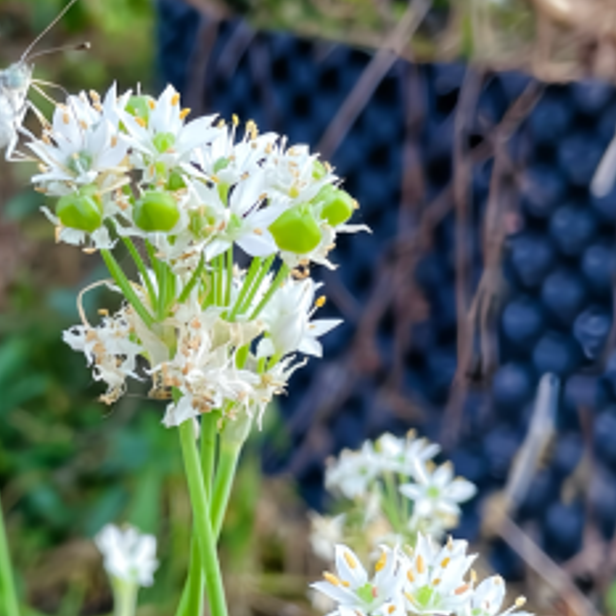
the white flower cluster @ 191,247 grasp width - 1.4in
